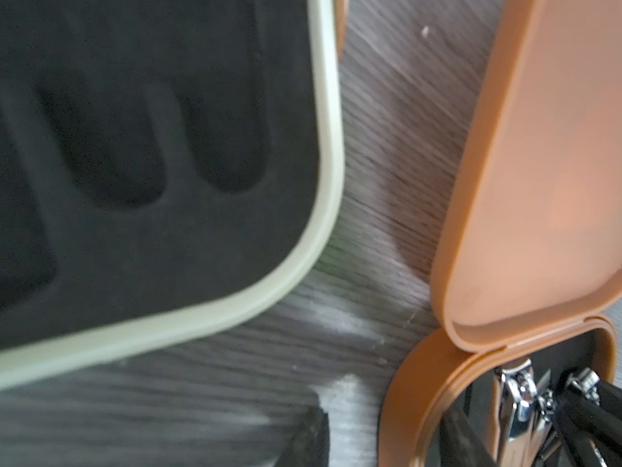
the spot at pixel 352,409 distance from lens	10 centimeters.
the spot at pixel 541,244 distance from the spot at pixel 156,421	10 centimeters.
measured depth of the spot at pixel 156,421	8 centimeters.
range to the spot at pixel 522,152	6 centimeters.
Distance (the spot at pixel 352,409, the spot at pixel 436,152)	8 centimeters.
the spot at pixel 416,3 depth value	8 centimeters.
